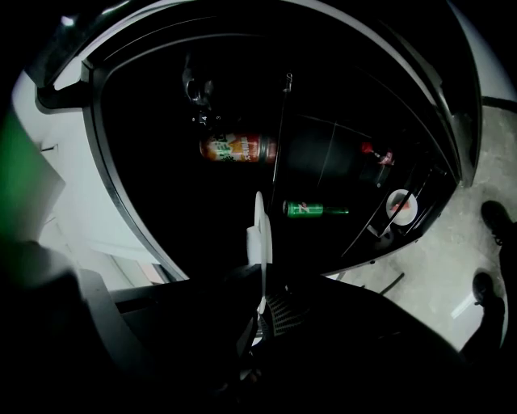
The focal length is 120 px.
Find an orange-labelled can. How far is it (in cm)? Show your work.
Pixel: (234, 149)
Edge pixels: (237, 162), (238, 133)
Size in pixels = sqrt((238 - 237)**2 + (162 - 133)**2) = 29 px
Real size ~ 5.1 cm
Distance = focal length * real size / size in pixels = 120 * 5.1 / 29 = 21.1 cm
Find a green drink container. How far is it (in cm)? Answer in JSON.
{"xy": [310, 209], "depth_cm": 33.7}
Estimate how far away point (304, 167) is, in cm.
35.0
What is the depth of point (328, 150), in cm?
33.0
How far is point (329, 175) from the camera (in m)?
0.369
